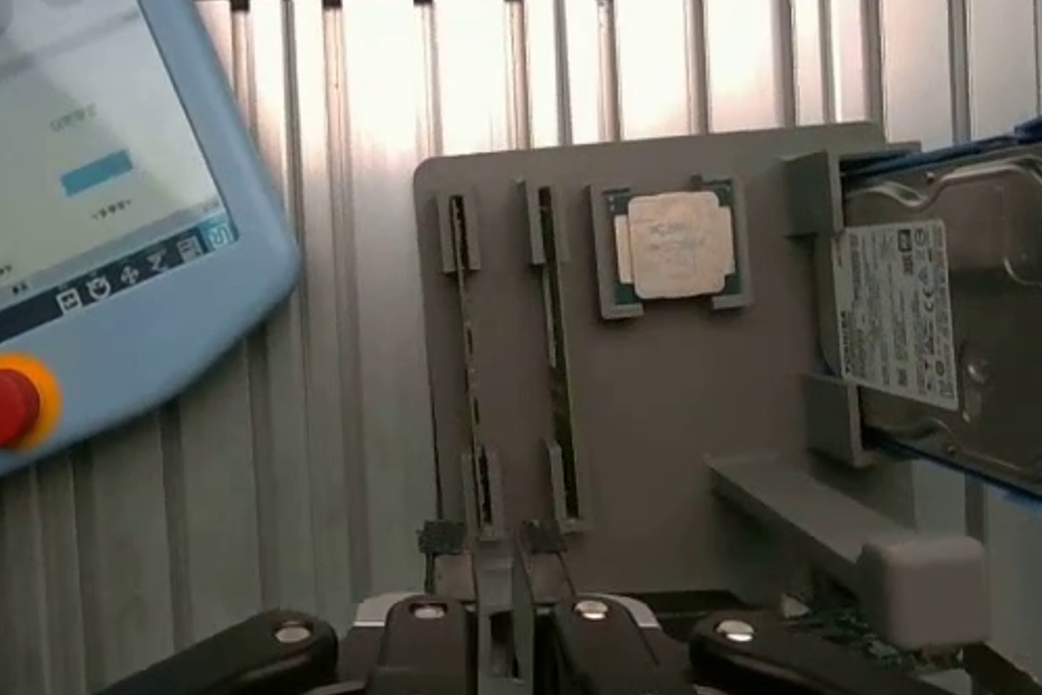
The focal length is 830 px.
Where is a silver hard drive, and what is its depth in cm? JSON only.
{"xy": [959, 253], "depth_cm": 25.5}
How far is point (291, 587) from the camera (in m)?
0.360
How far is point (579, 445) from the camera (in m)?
0.332
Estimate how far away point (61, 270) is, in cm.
32.2
